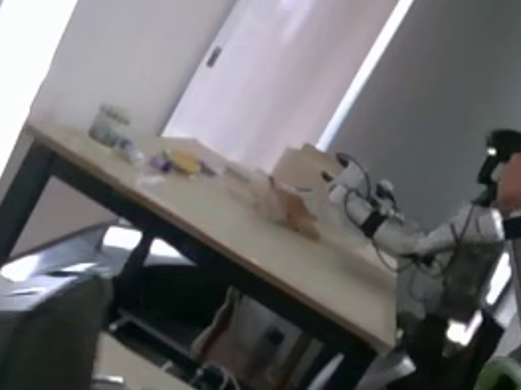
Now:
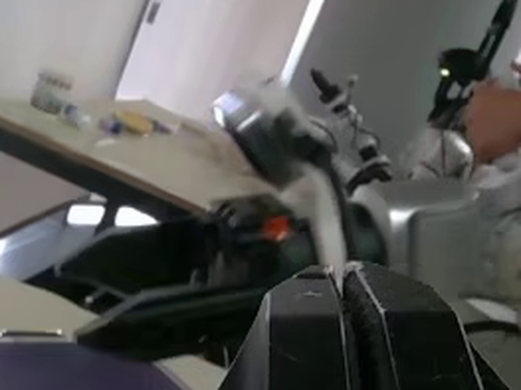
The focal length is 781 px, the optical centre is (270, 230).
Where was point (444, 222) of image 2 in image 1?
moved
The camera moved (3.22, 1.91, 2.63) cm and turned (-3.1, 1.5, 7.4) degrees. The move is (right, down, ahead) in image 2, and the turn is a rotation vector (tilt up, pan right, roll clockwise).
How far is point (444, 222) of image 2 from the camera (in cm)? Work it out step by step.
Same point in image 1: it moved, so can't triangulate
Depth by eye ≈ 34.6 cm
